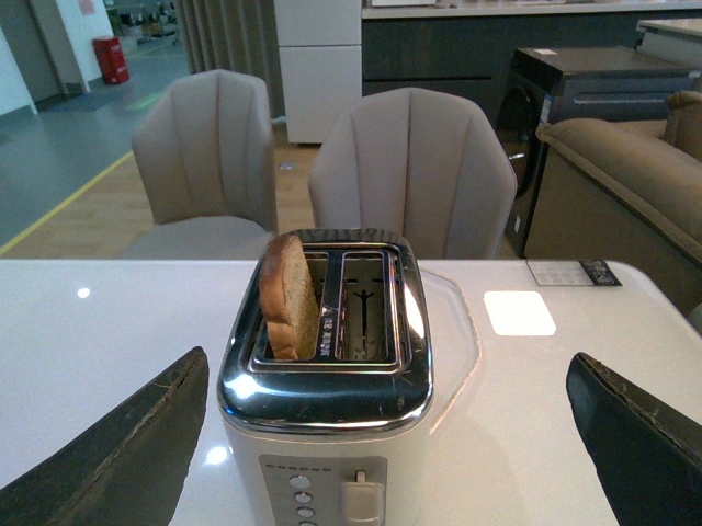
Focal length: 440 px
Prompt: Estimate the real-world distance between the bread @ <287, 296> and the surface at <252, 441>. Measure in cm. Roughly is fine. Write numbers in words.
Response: Ten centimetres.

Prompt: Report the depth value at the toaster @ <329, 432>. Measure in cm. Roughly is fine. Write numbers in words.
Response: Twenty-seven centimetres.

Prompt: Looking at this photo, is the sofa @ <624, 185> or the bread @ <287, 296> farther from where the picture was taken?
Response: The sofa.

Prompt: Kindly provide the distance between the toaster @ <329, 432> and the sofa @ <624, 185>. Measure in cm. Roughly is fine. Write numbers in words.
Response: One hundred twenty-eight centimetres.

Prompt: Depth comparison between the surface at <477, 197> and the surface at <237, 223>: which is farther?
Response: The surface at <237, 223>.

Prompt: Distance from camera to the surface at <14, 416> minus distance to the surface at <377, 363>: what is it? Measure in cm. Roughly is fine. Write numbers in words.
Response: Twenty centimetres.

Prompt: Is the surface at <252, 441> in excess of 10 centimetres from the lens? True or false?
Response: True.

